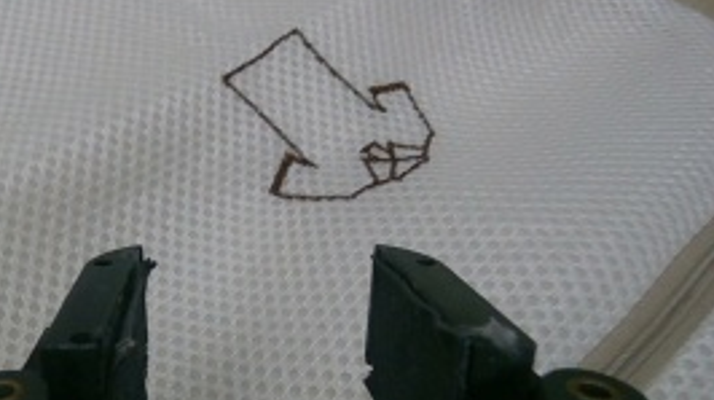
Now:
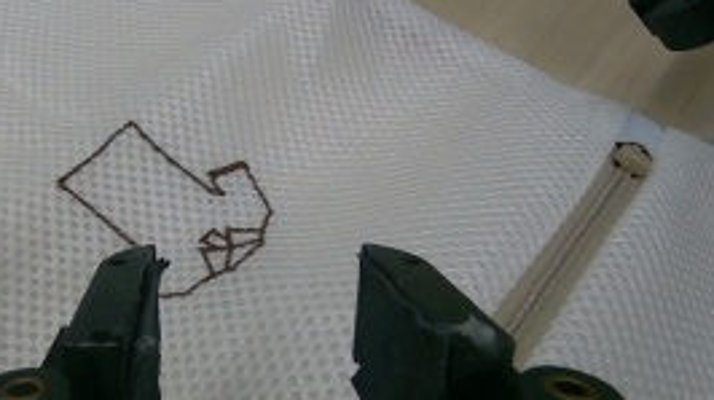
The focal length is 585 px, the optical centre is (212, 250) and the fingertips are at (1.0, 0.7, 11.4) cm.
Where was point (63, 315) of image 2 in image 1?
[221, 207]
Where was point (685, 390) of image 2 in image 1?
out of view
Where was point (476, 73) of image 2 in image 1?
[650, 22]
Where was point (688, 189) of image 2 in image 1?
out of view
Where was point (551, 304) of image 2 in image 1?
out of view
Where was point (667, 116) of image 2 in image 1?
out of view
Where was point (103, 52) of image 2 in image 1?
out of view
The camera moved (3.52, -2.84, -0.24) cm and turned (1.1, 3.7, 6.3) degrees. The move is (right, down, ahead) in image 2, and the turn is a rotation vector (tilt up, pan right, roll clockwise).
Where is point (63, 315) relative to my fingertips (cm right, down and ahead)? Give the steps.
Same point in image 1: (221, 207)
Lens distortion: small
With the camera's turn undone = (221, 207) rotated by (-1.1, -3.7, -6.3) degrees = (179, 220)
Parallax in x = 179 - 63 = 116 px
Pixels from centre = 179 - 212 = -33 px
Depth = (focal length * move right - pixels from centre * move ahead) / parallax = (585 * 3.52 - (-33) * (-0.24)) / 116 = (2059.2 - 7.92) / 116 = 2051.28 / 116 = 17.7 cm
Right of the camera = (x - centre x) * depth / focal length = (63 - 212) * 17.7 / 585 = -4.5 cm
Down from the camera = (y - centre y) * depth / focal length = (315 - 250) * 17.7 / 585 = 2.0 cm
Offset = (right, down, depth) - fingertips = (-4.5, 2.0, 17.7) - (1.0, 0.7, 11.4) = (-5.5, 1.3, 6.3) cm
Would closing now pinch that exact spot? no
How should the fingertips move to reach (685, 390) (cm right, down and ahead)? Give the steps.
Same point in image 1: out of view, so can't triangulate
Depth by eye ≈ 16.2 cm
Right of the camera ≈ 13.3 cm
Down from the camera ≈ 3.9 cm
Offset = (right, down, depth) - fingertips = (13.3, 3.9, 16.2) - (1.0, 0.7, 11.4) = (12.3, 3.2, 4.8) cm
Would closing now pinch that exact spot? no
